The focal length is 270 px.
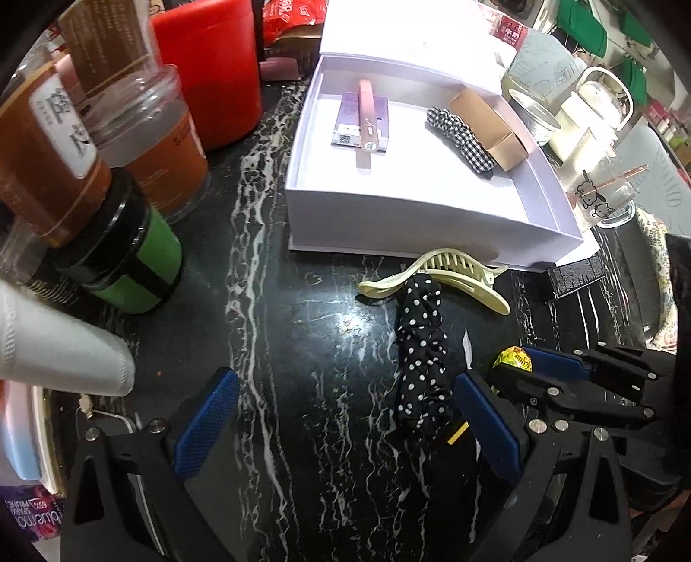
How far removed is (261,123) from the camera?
0.738ft

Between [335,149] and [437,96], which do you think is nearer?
[335,149]

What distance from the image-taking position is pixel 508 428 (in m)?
0.064

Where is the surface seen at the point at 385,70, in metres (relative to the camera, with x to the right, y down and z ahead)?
(0.045, -0.243, 0.213)

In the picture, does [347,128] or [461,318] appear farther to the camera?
[347,128]

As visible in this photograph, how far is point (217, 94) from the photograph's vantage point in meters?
0.153

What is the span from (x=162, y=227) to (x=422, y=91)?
0.299 metres

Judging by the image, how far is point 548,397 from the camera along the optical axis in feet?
0.311

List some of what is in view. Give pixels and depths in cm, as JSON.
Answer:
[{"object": "polka-dot scrunchie", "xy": [421, 358], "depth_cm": 13.7}]

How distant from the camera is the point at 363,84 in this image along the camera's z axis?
21.9cm

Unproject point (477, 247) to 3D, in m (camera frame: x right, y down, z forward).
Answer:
(0.090, -0.031, 0.162)

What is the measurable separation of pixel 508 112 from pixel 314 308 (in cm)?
30.4

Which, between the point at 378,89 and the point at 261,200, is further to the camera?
the point at 378,89

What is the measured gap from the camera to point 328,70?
215mm

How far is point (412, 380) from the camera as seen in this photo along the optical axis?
136mm

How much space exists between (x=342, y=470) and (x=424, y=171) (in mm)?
237

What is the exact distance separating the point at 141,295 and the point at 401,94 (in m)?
0.323

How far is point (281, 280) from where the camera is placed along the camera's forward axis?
0.167 metres
